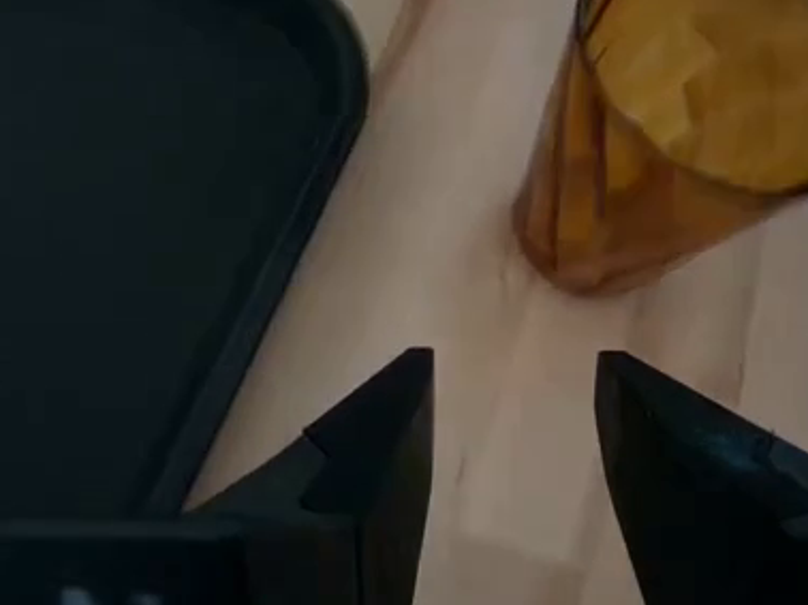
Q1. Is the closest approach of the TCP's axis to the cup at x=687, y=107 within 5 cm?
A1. No.

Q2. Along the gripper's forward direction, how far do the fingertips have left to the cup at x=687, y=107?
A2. Approx. 5.7 in.

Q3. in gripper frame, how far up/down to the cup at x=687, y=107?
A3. 1.0 in up.

